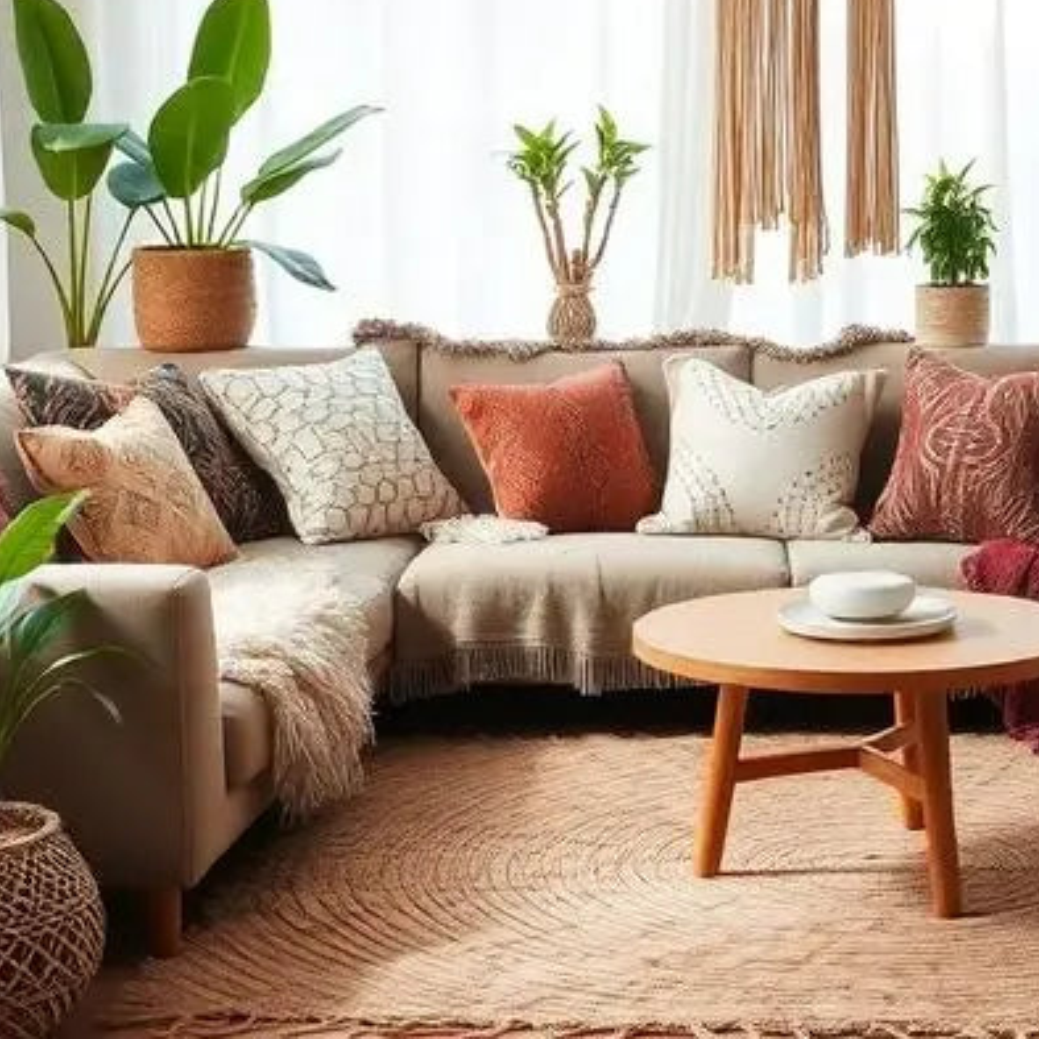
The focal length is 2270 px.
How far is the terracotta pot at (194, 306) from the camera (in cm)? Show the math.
Endpoints: (130, 299), (256, 299)
Real size ≈ 27.1 cm
Size in pixels = 256 - 130 = 126 px
Distance from the camera = focal length · real size / size in pixels = 2270 · 27.1 / 126 = 488.2 cm
